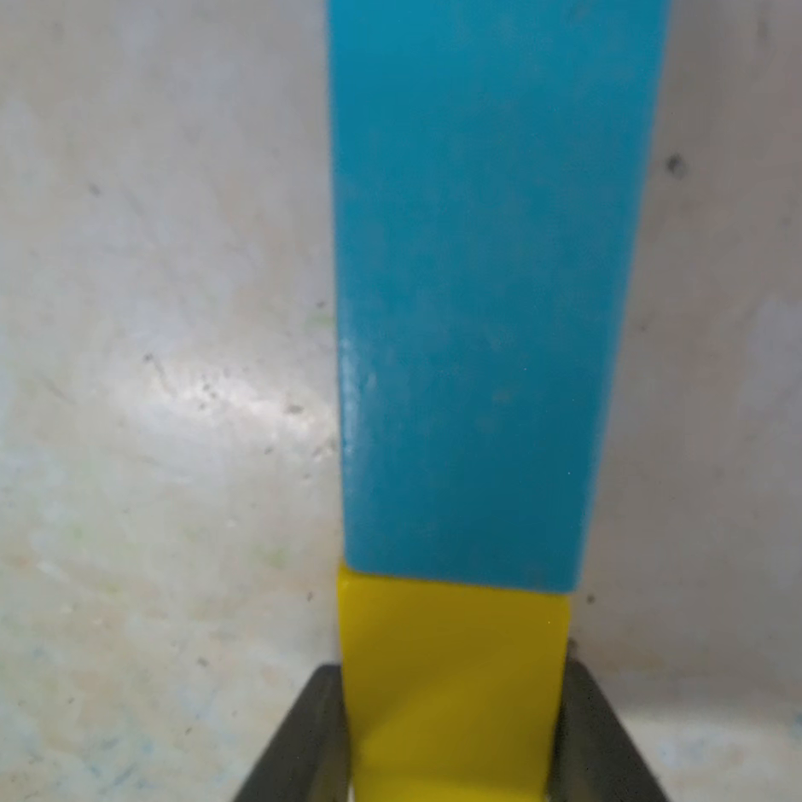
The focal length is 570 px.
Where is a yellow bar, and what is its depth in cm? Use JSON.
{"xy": [453, 717], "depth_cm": 8.2}
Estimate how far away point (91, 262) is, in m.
0.073
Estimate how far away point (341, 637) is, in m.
0.079
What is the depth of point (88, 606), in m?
0.096
